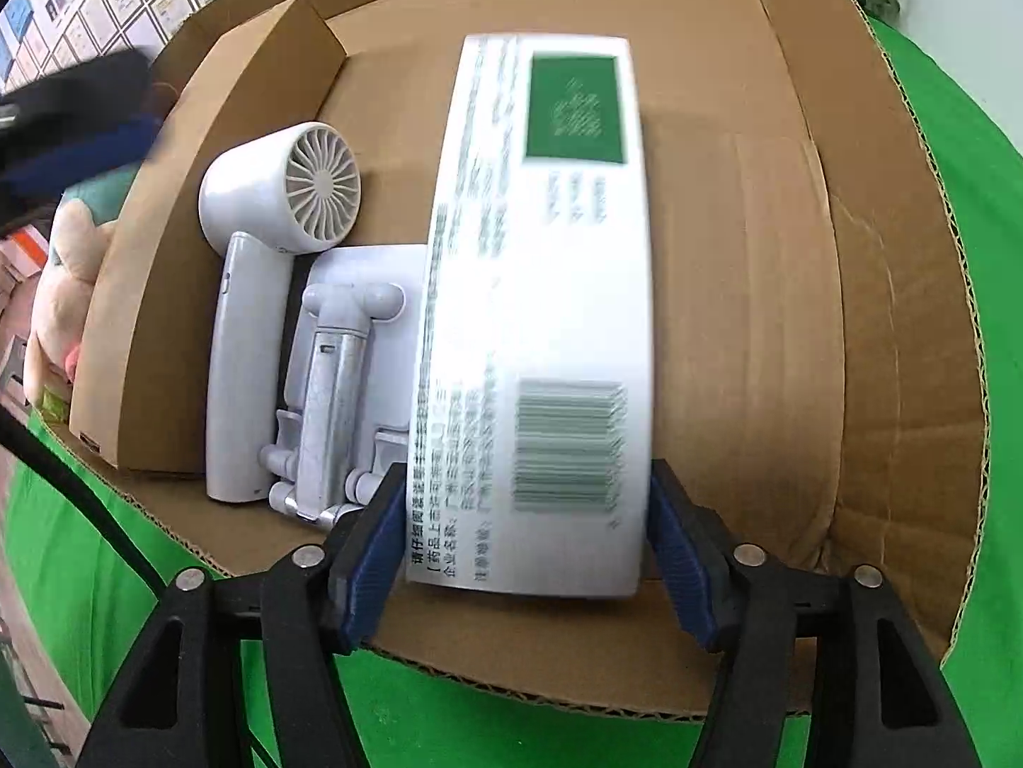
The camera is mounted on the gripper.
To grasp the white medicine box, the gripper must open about 60 millimetres.
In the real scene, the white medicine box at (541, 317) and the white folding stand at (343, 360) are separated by 62 millimetres, point to point.
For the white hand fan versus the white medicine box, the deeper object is the white hand fan.
